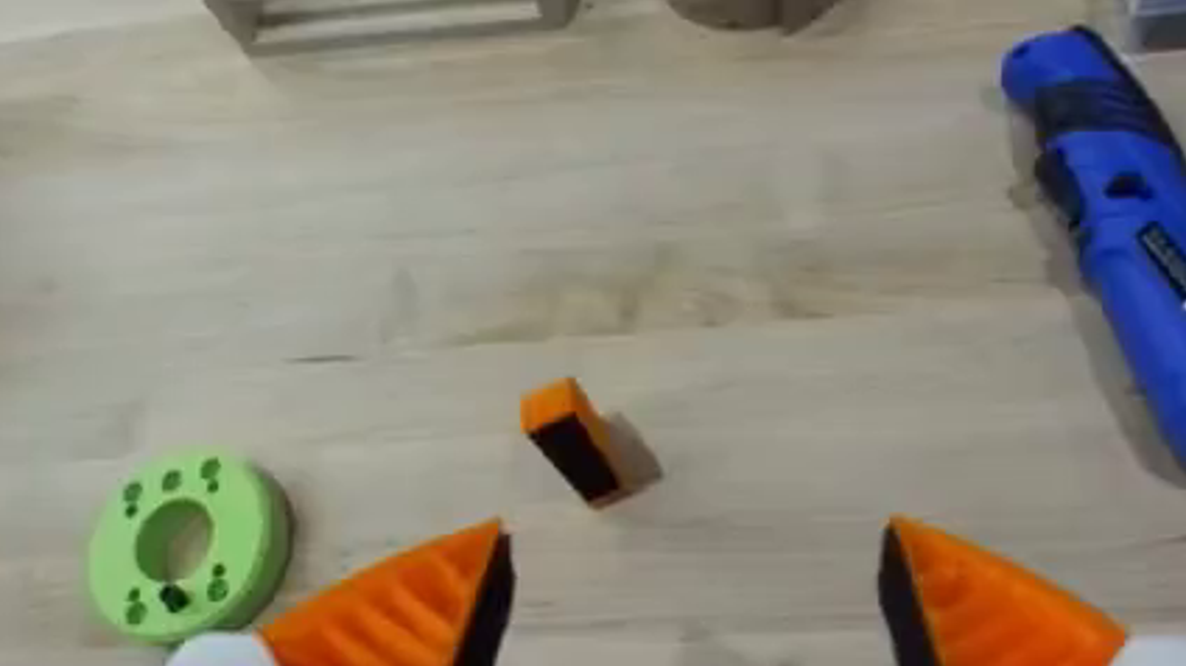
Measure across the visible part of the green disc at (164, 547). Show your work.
True size ≈ 9.1 cm
Edge pixels: (90, 547), (289, 547)
Size in pixels = 289 - 90 = 199 px
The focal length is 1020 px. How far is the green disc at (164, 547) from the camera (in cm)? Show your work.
Distance = focal length · true size / size in pixels = 1020 · 9.1 / 199 = 46.6 cm
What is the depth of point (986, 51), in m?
0.471
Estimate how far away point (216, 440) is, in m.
0.481
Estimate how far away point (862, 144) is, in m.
0.468
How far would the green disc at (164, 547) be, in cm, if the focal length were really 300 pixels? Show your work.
Distance = focal length · true size / size in pixels = 300 · 9.1 / 199 = 13.7 cm
